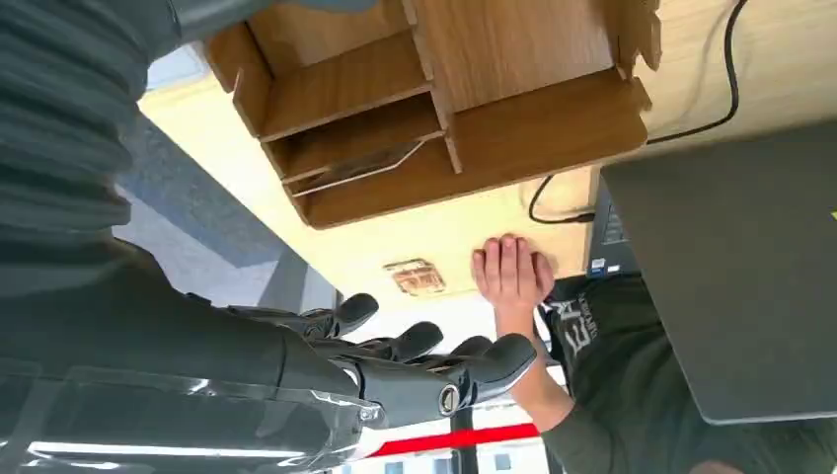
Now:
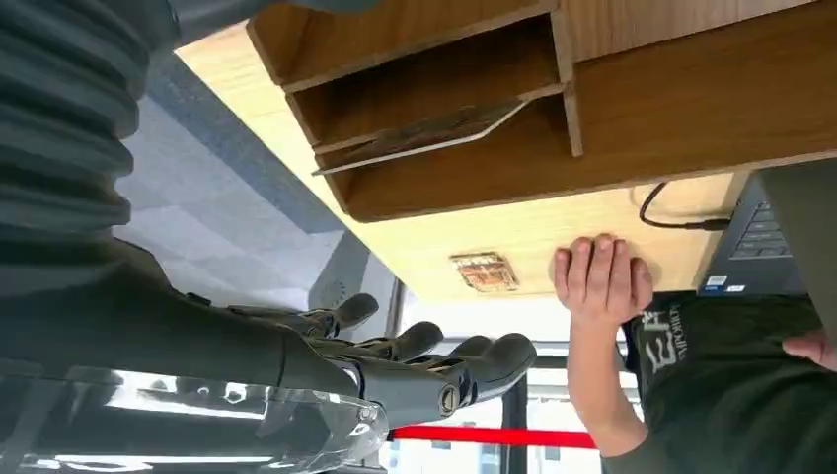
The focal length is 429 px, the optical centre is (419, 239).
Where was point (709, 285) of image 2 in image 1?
[594, 268]
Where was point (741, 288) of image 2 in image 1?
[617, 268]
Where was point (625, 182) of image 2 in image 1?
[487, 187]
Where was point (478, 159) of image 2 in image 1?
[397, 180]
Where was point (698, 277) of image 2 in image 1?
[585, 263]
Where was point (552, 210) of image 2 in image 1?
[463, 218]
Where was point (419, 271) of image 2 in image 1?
[358, 282]
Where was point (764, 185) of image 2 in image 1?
[606, 183]
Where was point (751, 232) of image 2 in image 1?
[611, 221]
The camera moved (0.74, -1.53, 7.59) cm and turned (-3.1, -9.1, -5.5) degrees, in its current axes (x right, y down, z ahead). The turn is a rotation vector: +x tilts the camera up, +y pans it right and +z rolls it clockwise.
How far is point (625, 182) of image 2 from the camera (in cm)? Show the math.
Same point in image 1: (487, 187)
Lens distortion: small
With the camera's turn undone = (487, 187) rotated by (3.1, 9.1, 5.5) degrees = (566, 171)
Shift in x = 566 - 625 = -59 px
Pixels from centre = 566 - 419 = 147 px
Depth = (focal length * move right - pixels from centre * move ahead) / shift = (429 * 0.74 - 147 * 7.59) / (-59) = (317.46 - 1115.73) / (-59) = -798.27 / (-59) = 13.5 cm
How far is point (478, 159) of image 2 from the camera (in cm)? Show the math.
Same point in image 1: (397, 180)
Lens distortion: small
With the camera's turn undone = (397, 180) rotated by (3.1, 9.1, 5.5) degrees = (472, 157)
Shift in x = 472 - 478 = -6 px, too small to triangulate
Estimated depth: about 16.5 cm
